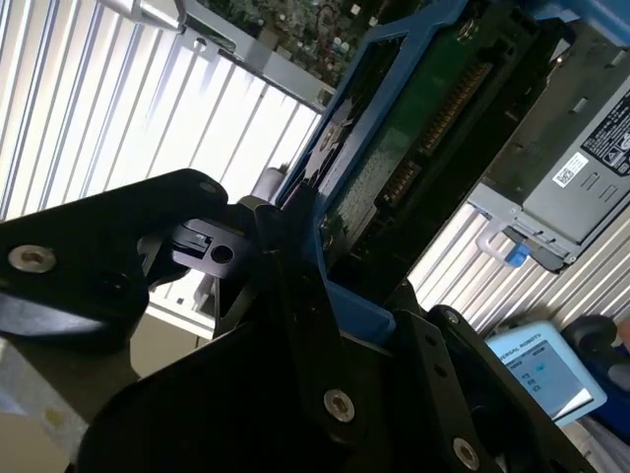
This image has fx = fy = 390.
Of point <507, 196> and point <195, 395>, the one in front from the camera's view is point <195, 395>.
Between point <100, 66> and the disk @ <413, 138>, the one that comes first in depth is the disk @ <413, 138>.
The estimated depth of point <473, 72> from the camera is one hundred three millimetres.
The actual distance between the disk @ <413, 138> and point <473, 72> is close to twenty-three millimetres.
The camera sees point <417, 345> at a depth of ninety-five millimetres.
